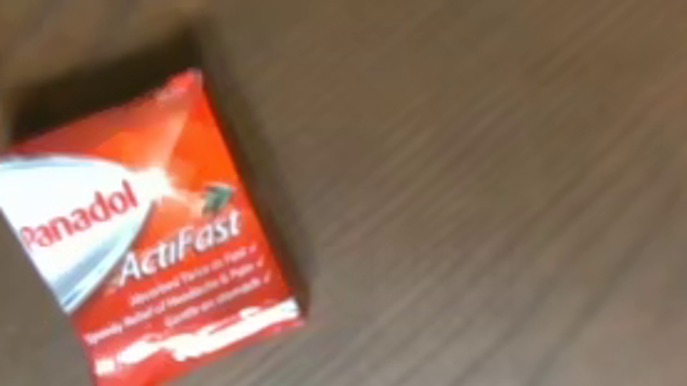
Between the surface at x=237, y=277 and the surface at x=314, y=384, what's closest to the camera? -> The surface at x=237, y=277.
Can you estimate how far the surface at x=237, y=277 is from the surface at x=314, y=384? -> 2.4 inches.
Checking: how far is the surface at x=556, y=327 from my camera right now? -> 11.1 inches.
